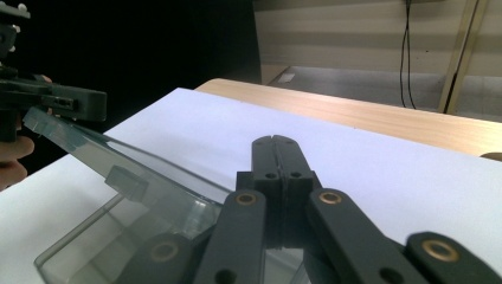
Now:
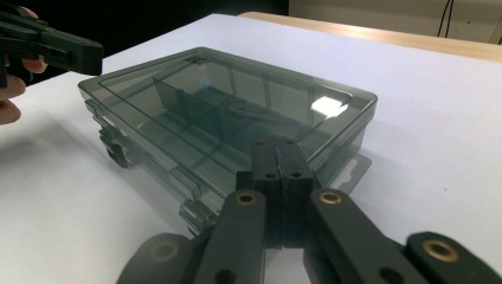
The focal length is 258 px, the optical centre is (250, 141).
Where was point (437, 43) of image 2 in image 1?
[391, 113]
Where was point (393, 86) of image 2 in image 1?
[343, 186]
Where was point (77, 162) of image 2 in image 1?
out of view
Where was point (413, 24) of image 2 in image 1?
[378, 55]
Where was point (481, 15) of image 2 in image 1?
[436, 45]
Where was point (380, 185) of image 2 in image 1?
out of view
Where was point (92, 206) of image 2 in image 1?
out of view
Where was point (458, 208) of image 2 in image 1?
out of view
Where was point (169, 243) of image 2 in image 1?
on the gripper
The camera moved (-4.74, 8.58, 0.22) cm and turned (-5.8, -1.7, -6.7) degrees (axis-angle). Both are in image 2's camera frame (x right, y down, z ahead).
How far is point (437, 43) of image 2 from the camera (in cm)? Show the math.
In image 1: (391, 113)
Lens distortion: small
Corrected for the turn = (391, 113) rotated by (5.8, 1.7, 6.7) degrees = (407, 103)
Shift in y = 103 - 43 = 60 px
Pixels from centre = 103 - 141 = -38 px
Depth = (focal length * move down - pixels from centre * move ahead) / shift = (258 * 8.58 - (-38) * 0.22) / 60 = (2213.64 - (-8.36)) / 60 = 2222 / 60 = 37.0 cm
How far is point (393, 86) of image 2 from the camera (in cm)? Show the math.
In image 1: (343, 186)
Lens distortion: small
Corrected for the turn = (343, 186) rotated by (5.8, 1.7, 6.7) degrees = (346, 171)
Shift in y = 171 - 86 = 85 px
Pixels from centre = 171 - 141 = 30 px
Depth = (focal length * move down - pixels from centre * move ahead) / shift = (258 * 8.58 - 30 * 0.22) / 85 = (2213.64 - 6.6) / 85 = 2207.04 / 85 = 26.0 cm
